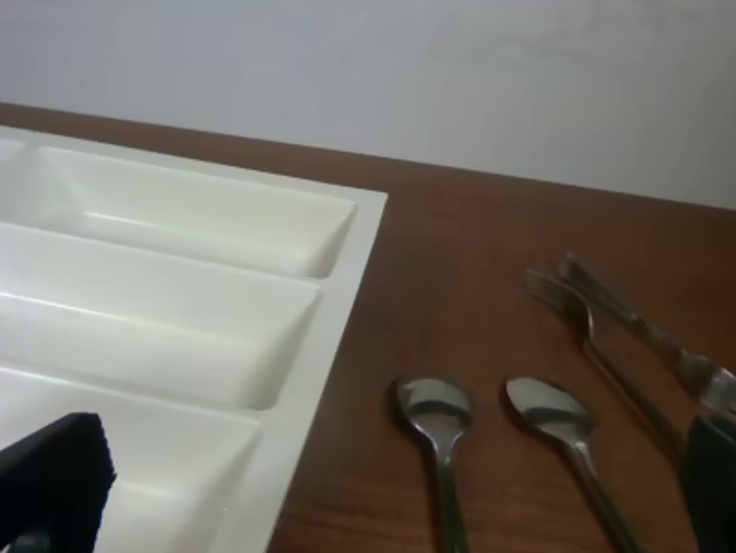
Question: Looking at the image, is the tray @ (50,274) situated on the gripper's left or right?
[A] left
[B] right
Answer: [A] left

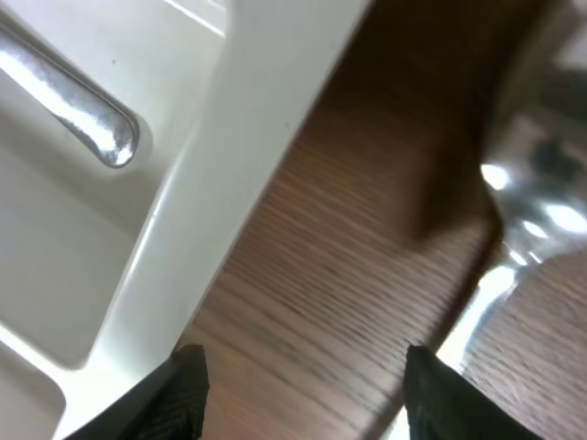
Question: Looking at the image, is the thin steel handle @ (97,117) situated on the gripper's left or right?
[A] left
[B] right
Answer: [A] left

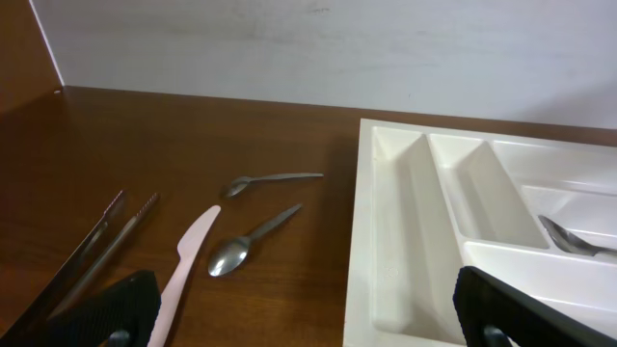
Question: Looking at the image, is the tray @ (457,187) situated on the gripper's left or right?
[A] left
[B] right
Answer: [B] right

